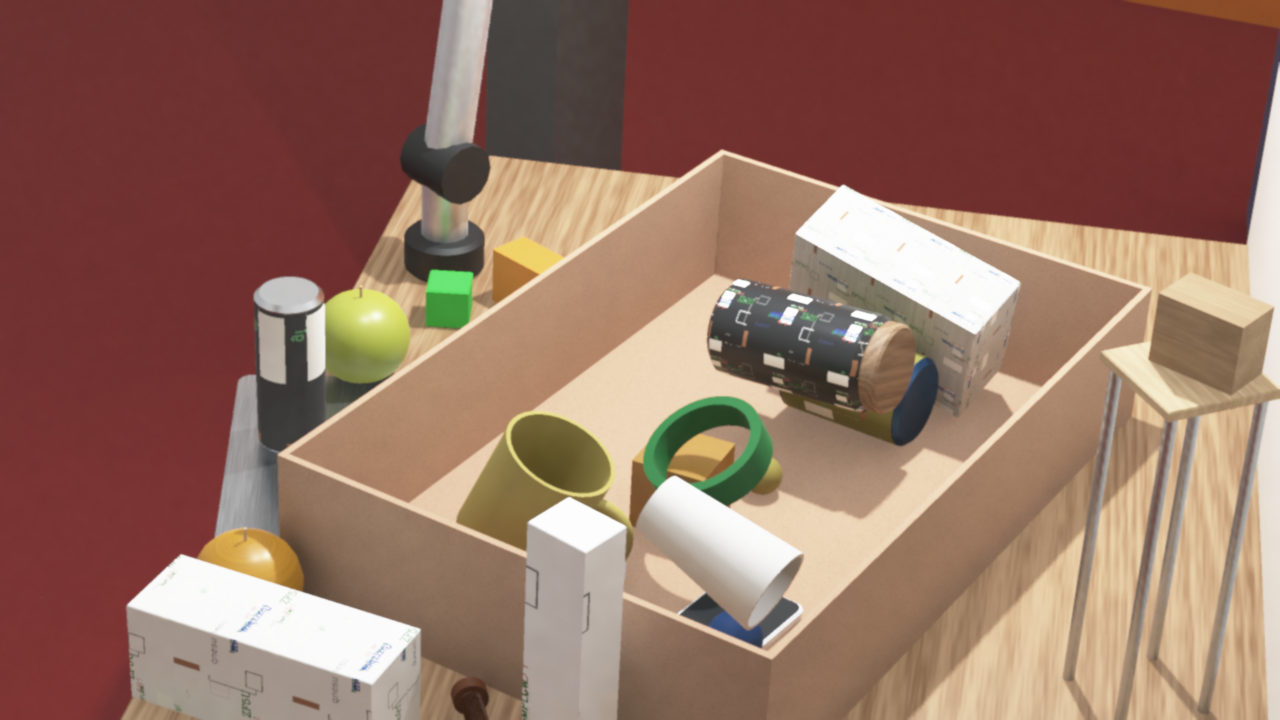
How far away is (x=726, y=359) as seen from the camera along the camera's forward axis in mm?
2134

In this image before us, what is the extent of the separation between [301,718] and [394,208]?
2.438 meters

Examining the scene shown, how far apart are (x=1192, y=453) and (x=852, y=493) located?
0.331 meters

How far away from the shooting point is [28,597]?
10.832ft

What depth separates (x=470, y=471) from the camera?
2.124 m

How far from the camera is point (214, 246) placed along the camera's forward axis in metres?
4.071

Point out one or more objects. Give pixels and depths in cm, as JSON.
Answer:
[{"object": "box", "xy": [266, 651], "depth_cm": 179.6}]

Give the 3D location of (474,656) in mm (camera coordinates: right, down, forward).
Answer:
(-114, 204, 1894)

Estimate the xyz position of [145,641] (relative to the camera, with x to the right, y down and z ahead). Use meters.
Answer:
(-0.331, 0.188, 1.840)

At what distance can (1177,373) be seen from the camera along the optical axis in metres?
1.784

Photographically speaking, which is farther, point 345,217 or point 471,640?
point 345,217

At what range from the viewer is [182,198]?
4196mm

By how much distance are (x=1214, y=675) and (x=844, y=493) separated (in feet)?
1.147

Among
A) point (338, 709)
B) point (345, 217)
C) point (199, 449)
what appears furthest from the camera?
point (345, 217)

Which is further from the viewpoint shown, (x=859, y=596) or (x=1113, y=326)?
(x=1113, y=326)

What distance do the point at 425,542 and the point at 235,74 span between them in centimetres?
282.6

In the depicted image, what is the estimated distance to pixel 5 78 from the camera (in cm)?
453.0

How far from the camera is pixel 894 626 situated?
75.43 inches
